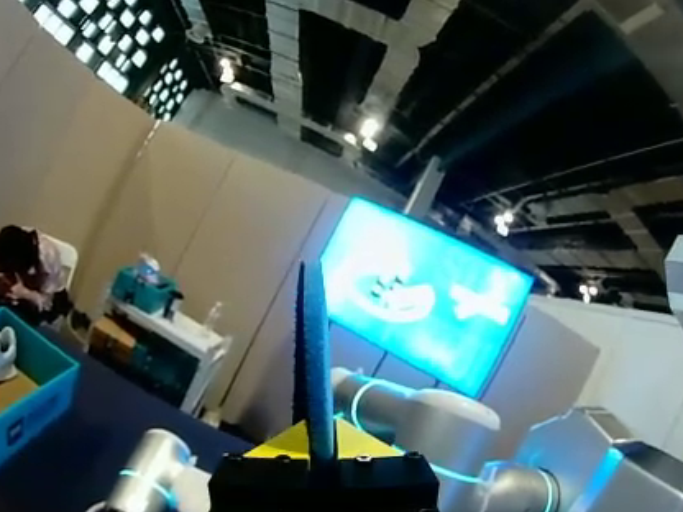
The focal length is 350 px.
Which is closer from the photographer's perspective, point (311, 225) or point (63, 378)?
point (63, 378)

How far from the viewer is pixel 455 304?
1.590 m

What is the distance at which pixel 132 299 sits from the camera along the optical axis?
170.1cm

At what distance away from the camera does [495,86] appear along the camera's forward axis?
15.640ft

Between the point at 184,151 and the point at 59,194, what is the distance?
1.050 m

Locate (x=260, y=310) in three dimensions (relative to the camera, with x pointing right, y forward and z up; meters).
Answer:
(-0.547, 2.275, -0.367)

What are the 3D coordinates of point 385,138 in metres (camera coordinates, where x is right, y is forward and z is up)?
(1.002, 7.608, 2.695)

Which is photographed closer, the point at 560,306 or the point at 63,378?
the point at 63,378

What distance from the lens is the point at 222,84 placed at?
26.401 feet

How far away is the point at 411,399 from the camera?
409mm

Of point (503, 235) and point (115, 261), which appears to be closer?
point (115, 261)

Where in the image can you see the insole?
(316, 361)

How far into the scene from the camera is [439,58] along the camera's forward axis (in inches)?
190.23

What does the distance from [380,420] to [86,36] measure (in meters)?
7.167

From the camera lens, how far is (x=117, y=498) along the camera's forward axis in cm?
34.2

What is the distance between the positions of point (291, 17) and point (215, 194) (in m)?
4.625

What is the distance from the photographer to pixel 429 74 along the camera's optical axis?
17.319 feet

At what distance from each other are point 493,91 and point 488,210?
3.618 metres
